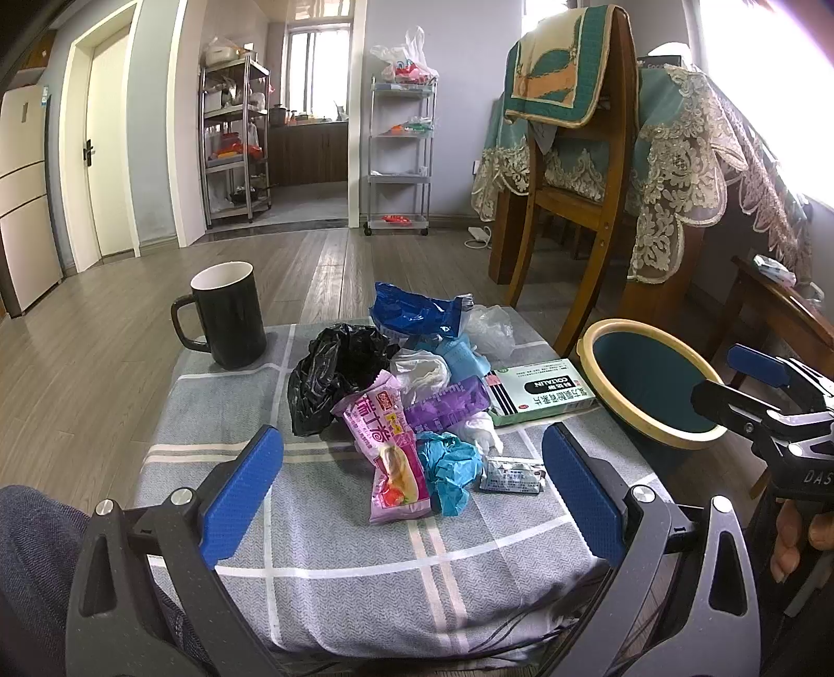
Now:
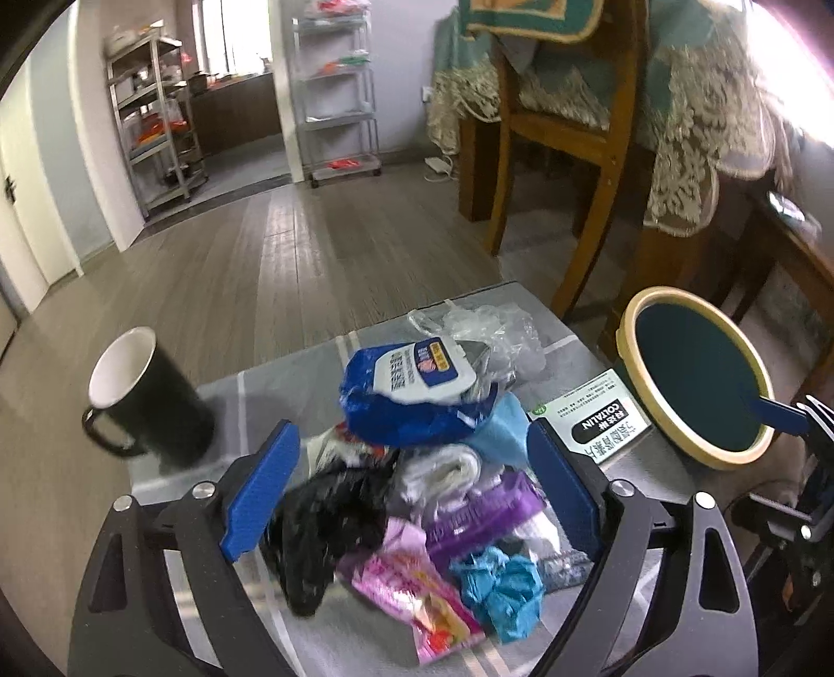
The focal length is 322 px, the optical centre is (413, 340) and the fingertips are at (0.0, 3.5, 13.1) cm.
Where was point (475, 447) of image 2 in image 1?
[447, 361]
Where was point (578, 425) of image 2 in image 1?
[531, 383]
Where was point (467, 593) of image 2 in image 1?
[422, 453]
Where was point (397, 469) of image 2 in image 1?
[394, 355]
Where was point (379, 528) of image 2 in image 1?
[372, 374]
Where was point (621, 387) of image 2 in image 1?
[572, 370]
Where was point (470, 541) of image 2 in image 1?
[433, 421]
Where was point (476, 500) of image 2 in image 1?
[442, 391]
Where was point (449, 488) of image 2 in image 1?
[425, 382]
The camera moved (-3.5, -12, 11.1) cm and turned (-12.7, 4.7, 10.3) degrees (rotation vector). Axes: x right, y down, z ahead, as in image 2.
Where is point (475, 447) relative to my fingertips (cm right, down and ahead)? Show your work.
Match in image 1: (447, 361)
Lens distortion: small
Without the rotation = (447, 361) rotated by (12.7, -4.7, -10.3) degrees = (418, 285)
Shift in y = 285 - 447 = -162 px
Pixels from centre = 285 - 340 = -55 px
Depth = (focal length * move down - pixels from centre * move ahead) / shift = (322 * (-12) - (-55) * 11.1) / (-162) = (-3864 - (-610.5)) / (-162) = -3253.5 / (-162) = 20.1 cm
Right of the camera ≈ 4.0 cm
Down from the camera ≈ 7.0 cm
Offset = (right, down, depth) - fingertips = (4.0, 7.0, 20.1) - (0.0, 3.5, 13.1) = (4.0, 3.5, 7.0) cm
Between the fingers? no
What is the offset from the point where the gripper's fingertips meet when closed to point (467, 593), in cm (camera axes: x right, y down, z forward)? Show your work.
Match in image 1: (422, 453)
Lens distortion: too large to triangulate
Depth by eye ≈ 14.8 cm
Right of the camera ≈ 3.2 cm
Down from the camera ≈ 15.3 cm
Offset = (right, down, depth) - fingertips = (3.2, 15.3, 14.8) - (0.0, 3.5, 13.1) = (3.2, 11.8, 1.7) cm
Between the fingers? no
